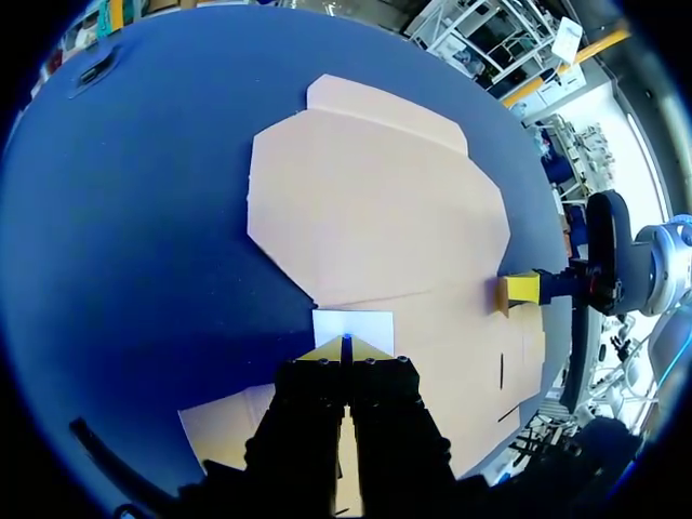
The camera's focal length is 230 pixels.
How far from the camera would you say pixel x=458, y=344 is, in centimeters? 15.8 cm.
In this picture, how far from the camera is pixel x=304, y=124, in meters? 0.138 m.
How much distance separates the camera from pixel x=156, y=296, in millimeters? 87 mm.
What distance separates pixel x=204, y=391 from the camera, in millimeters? 87 mm.
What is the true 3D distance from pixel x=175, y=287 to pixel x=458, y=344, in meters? 0.198 m.
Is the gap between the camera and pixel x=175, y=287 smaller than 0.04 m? No.
